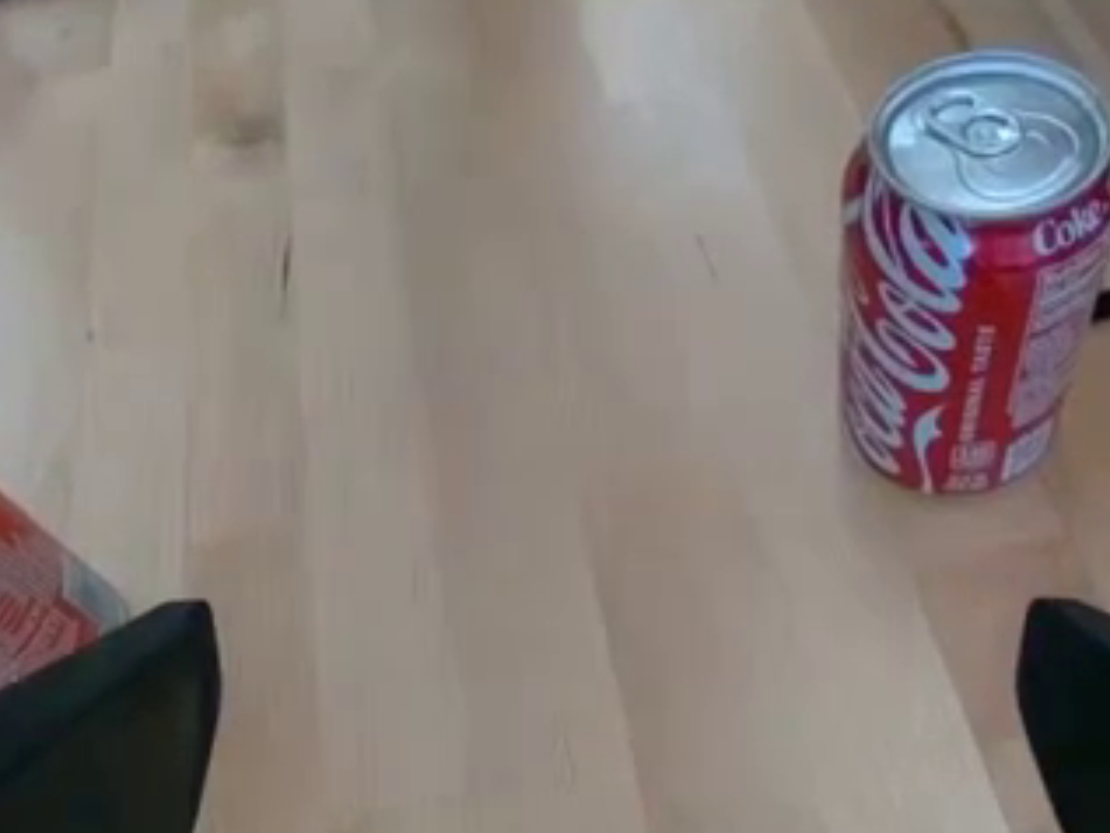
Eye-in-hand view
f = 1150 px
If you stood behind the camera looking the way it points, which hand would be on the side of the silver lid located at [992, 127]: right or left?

Right.

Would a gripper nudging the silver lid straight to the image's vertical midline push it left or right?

Left.

